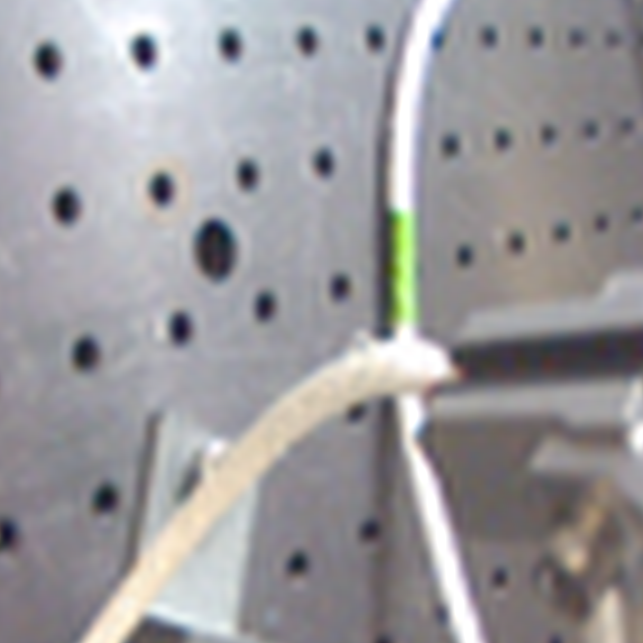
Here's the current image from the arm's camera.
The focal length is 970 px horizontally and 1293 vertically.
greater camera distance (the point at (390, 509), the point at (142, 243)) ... The point at (390, 509)
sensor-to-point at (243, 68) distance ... 231 mm
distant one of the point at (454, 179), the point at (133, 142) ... The point at (454, 179)
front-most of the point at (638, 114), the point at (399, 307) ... The point at (399, 307)
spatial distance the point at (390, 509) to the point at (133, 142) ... 100 mm
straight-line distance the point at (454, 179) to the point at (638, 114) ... 109 mm
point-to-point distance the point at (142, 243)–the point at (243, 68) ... 44 mm
